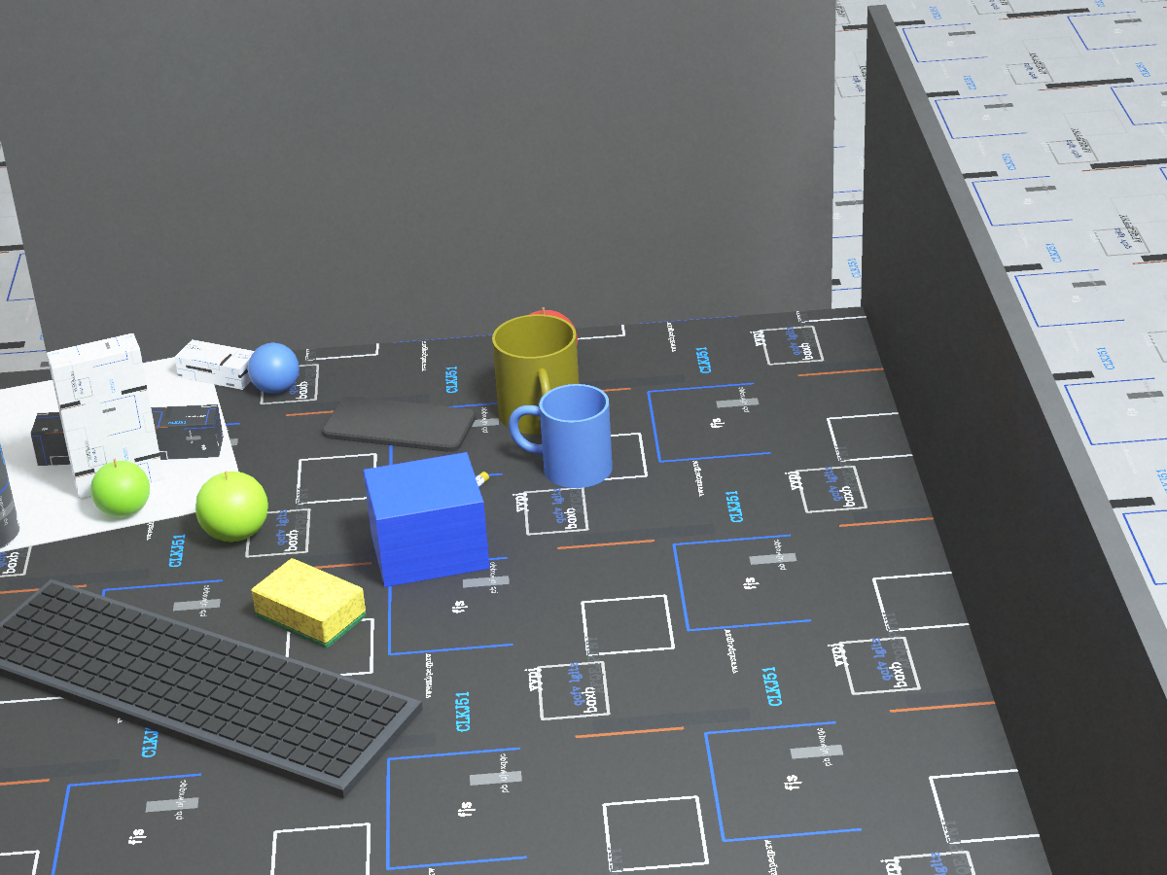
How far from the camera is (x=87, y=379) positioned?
229.4 cm

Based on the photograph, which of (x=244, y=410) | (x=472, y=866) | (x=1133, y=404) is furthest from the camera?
(x=1133, y=404)

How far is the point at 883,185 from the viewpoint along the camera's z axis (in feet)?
7.90

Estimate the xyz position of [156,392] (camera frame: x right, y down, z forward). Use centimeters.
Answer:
(-48.1, -5.1, 253.5)

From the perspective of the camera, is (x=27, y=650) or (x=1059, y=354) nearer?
(x=27, y=650)

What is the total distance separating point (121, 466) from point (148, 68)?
2.147 feet

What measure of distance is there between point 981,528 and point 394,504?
0.57 meters

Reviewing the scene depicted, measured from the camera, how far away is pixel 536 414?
2339mm

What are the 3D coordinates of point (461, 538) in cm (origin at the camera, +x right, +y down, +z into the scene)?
(-11.9, 9.9, 220.5)

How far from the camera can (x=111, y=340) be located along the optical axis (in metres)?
2.31

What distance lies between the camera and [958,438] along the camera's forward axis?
2105 millimetres

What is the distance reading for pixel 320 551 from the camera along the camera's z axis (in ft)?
7.45

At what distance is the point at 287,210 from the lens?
2876mm

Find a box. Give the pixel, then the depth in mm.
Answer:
(104,408), 2319 mm

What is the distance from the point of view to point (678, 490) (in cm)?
232.9

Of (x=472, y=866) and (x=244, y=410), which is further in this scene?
(x=244, y=410)

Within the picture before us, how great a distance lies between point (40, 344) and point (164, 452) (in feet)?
5.77

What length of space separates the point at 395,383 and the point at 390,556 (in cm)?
37.5
